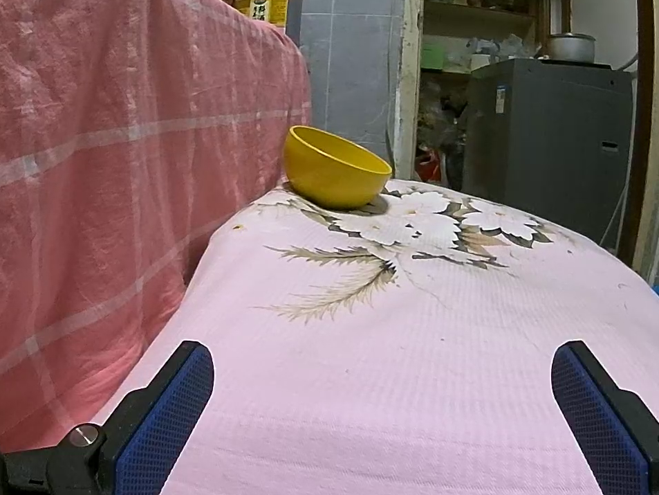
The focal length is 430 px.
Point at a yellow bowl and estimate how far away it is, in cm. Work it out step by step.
Pixel: (331, 170)
Opposite edges: (284, 148), (376, 194)
Size in the image = √((376 − 284)² + (194 − 148)²) = 103 px
Actual size ≈ 12.1 cm
Depth = focal length × actual size / size in the image = 430 × 12.1 / 103 = 50.5 cm
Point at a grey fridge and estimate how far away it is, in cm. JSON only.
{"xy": [546, 145], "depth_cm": 130.7}
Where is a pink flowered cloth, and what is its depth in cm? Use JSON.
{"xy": [381, 482], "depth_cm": 14.0}
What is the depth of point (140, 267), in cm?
26.9
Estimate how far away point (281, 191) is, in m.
0.487
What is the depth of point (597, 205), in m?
1.361
